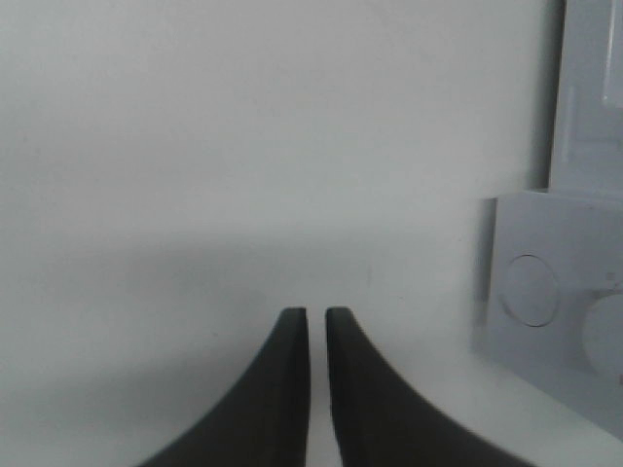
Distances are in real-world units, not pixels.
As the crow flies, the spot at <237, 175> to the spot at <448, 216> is 12.0 centimetres.
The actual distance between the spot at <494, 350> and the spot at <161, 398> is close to 17.9 centimetres.
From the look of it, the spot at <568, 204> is 23.0 centimetres from the camera.
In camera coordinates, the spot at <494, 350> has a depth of 27.5 centimetres.
